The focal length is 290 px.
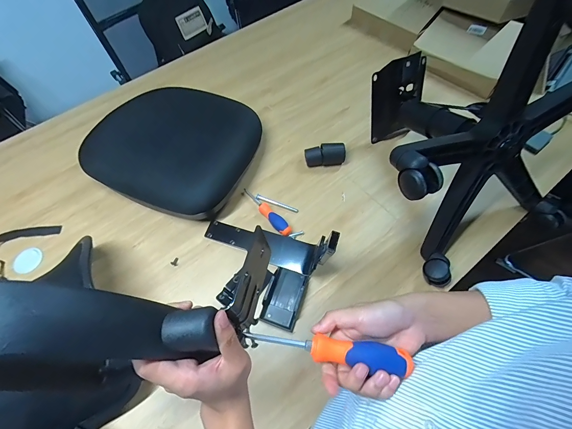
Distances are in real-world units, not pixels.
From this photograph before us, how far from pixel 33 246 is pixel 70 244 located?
96 millimetres

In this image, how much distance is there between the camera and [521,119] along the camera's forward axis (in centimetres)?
53.0

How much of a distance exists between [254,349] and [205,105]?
673 mm

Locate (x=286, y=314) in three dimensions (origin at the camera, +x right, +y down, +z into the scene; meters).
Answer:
(0.001, 0.222, 0.632)

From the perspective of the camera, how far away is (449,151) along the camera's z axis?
48.7cm

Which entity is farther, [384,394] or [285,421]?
[285,421]

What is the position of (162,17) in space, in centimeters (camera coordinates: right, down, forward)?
(-51.0, -81.6, 118.1)

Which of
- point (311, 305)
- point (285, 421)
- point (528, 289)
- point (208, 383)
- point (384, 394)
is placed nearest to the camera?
point (208, 383)

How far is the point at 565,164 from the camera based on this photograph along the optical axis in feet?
2.676

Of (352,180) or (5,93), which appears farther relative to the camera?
(5,93)

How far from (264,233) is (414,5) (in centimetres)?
105.5

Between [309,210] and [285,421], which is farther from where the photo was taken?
[309,210]

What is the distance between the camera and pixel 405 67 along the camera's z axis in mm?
712

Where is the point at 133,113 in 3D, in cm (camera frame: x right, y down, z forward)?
(-42.9, -28.4, 80.1)

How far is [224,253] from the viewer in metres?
0.713

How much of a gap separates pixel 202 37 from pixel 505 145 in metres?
1.245

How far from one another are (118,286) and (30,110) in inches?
70.07

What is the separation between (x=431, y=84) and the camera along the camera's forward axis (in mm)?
991

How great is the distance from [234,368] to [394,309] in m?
0.176

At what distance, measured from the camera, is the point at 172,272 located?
698 millimetres

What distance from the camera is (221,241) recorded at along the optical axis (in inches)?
28.60

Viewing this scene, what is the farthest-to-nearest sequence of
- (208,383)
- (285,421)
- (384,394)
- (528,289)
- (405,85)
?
(405,85) > (285,421) > (528,289) > (384,394) > (208,383)

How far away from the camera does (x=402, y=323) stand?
0.307 meters
